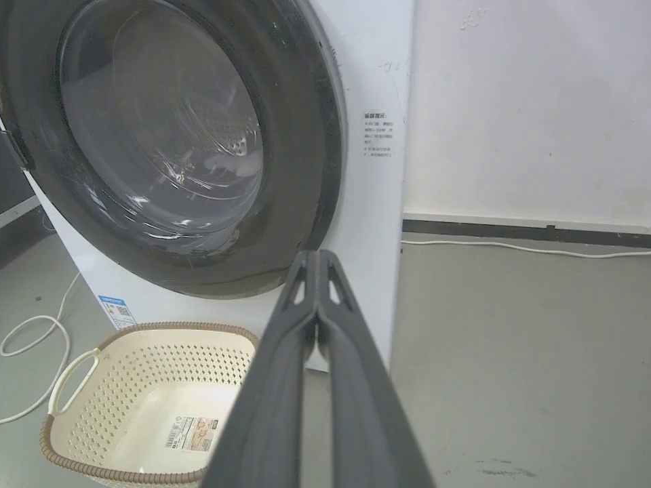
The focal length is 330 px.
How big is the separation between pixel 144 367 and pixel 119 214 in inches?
11.83

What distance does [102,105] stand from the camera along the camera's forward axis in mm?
436

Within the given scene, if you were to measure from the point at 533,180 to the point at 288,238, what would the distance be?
0.75m

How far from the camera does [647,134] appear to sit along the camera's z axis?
0.75 m

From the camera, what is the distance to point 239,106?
0.40m

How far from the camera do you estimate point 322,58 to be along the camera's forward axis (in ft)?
0.94

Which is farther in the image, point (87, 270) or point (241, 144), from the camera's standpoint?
point (87, 270)

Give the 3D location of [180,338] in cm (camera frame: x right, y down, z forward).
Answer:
(-26.1, 17.0, 58.3)

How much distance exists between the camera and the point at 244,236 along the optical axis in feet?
1.40

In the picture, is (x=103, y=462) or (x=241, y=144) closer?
(x=241, y=144)

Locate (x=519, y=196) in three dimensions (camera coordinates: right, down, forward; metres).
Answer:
(0.507, -0.125, 0.887)

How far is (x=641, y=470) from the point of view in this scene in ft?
1.59

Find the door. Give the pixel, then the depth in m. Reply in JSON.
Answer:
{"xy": [298, 170], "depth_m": 0.345}

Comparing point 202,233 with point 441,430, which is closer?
point 202,233

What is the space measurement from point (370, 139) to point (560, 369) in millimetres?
589

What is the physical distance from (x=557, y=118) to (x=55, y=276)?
1442 millimetres

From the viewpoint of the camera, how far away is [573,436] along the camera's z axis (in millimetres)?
534

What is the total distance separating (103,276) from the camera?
2.031 ft
